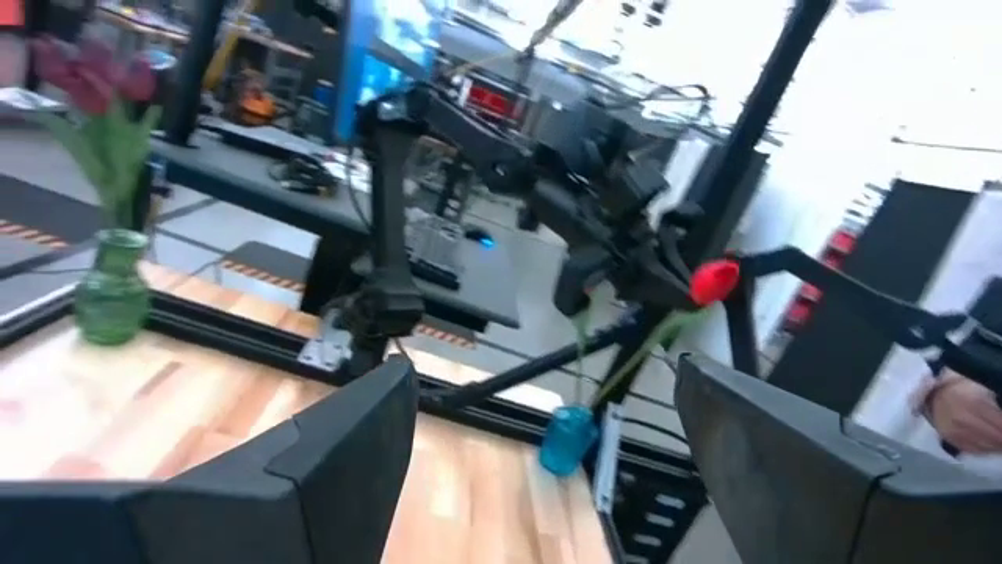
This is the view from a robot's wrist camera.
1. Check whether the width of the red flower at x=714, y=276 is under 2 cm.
no
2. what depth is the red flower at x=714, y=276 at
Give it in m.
0.424
